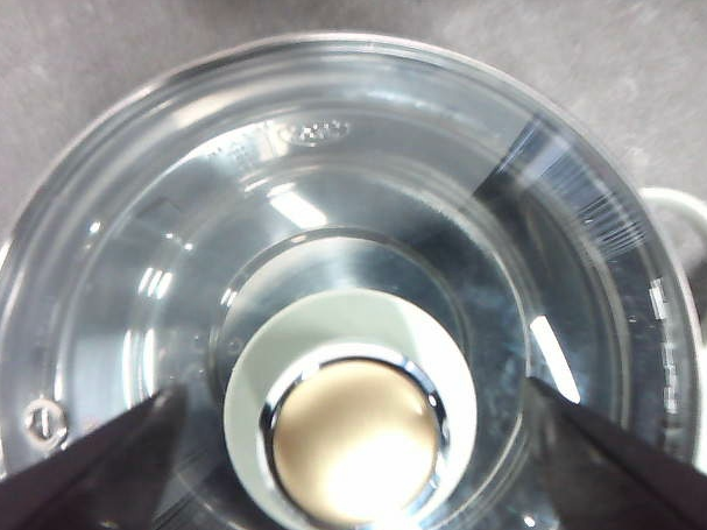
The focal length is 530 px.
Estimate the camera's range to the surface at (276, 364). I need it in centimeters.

Its depth is about 14.1 cm.

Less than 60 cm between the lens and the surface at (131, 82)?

yes

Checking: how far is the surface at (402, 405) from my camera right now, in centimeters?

The camera is 12.3 cm from the surface at (402, 405).

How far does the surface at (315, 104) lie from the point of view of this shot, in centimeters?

It's about 18.9 cm away.

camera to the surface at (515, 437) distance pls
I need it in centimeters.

About 26.3 cm.

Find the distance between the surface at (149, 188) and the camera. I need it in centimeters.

19.1 cm.

